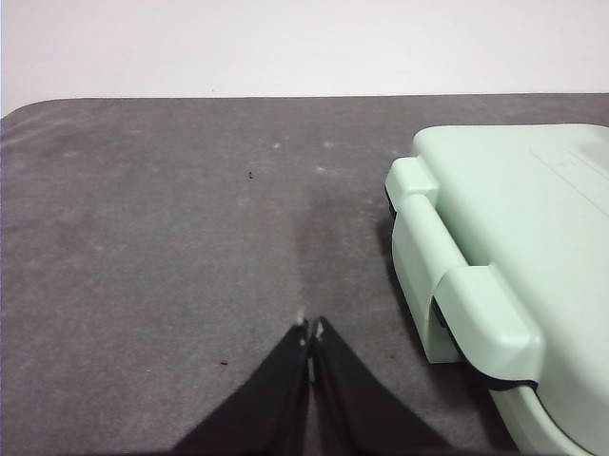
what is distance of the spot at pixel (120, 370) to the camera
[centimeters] ~25.0 cm
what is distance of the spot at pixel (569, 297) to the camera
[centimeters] ~17.5 cm
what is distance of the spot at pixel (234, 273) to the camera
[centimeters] ~32.2 cm
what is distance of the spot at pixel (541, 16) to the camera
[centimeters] ~64.6 cm
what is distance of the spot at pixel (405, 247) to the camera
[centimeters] ~26.5 cm
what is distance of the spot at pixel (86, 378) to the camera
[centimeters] ~24.4 cm
